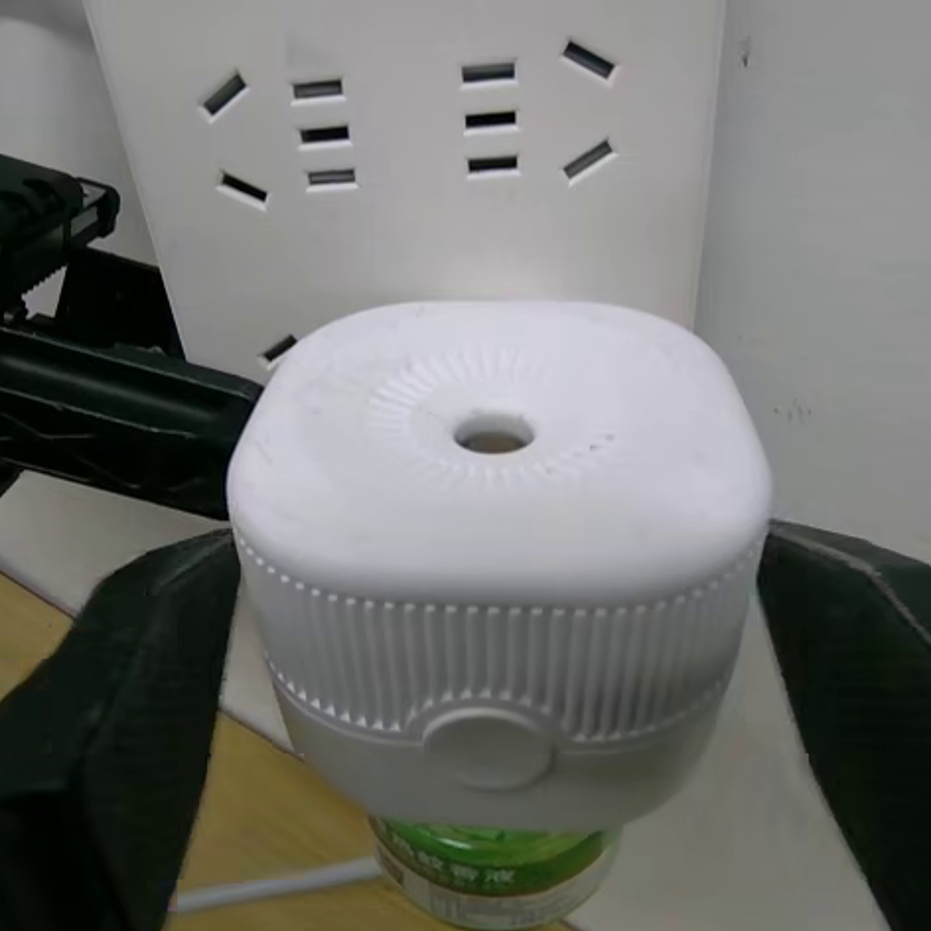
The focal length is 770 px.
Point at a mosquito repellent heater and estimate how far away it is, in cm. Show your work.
Position in the image: (498, 509)
Endpoints: (255, 616), (746, 616)
Apparent size = 746 - 255 = 491 px
Actual size ≈ 5.2 cm
Depth = focal length * actual size / apparent size = 770 * 5.2 / 491 = 8.2 cm
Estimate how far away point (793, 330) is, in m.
0.154
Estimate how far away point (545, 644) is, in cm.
7.4
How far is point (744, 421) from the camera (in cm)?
8.9
